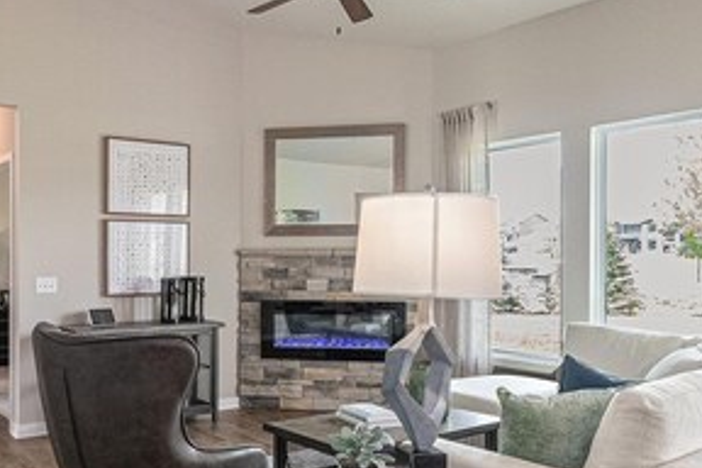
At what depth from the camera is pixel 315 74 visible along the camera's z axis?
654 cm

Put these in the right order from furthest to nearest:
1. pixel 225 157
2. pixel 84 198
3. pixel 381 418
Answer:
pixel 225 157 > pixel 84 198 > pixel 381 418

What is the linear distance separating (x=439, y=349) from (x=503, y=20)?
4182mm

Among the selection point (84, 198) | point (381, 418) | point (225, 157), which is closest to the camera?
point (381, 418)

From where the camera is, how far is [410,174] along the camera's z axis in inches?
261

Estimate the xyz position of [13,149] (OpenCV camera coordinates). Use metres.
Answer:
(-2.44, -0.62, 5.01)

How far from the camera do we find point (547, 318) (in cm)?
601

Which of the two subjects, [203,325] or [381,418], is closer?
[381,418]

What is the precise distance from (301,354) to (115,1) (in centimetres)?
322

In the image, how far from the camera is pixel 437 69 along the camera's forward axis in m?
6.75

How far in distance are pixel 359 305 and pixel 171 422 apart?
4147 millimetres

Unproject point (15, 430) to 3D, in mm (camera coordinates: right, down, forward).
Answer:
(-2391, 1404, 4861)

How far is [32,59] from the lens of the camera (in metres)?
5.03

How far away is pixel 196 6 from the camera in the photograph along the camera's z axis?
5.93 m

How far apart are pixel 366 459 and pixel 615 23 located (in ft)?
14.3

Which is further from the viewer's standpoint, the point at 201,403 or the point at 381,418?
the point at 201,403

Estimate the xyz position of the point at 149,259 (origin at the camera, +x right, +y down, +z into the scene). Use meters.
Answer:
(-1.60, 0.20, 5.65)

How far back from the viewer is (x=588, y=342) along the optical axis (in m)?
5.18

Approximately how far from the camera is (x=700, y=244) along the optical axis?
17.2 ft

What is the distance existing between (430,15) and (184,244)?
8.53 ft

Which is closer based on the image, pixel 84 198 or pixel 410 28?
pixel 84 198

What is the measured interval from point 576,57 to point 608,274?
5.21ft

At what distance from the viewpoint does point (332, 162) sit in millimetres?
6494
